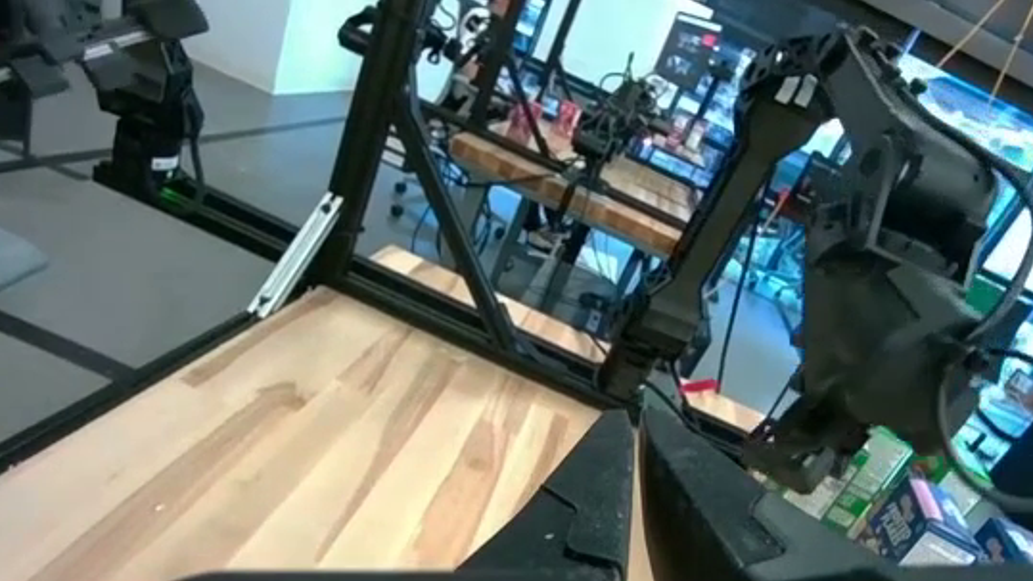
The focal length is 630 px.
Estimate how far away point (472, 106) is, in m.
1.789
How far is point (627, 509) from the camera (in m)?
0.072
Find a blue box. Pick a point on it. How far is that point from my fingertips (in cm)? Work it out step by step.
Where the fingertips would meet: at (647, 444), depth ~ 10.9 cm
Blue box: at (917, 534), depth ~ 44.8 cm
Ahead = object depth - fingertip depth = 44.8 - 10.9 = 33.9 cm
Right of the fingertips ~ 22.7 cm
Down from the fingertips ~ 12.3 cm
Total distance = sqrt(ahead**2 + right**2 + down**2) = sqrt(33.9**2 + 22.7**2 + 12.3**2) = 42.6 cm
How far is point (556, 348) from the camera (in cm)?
77.4
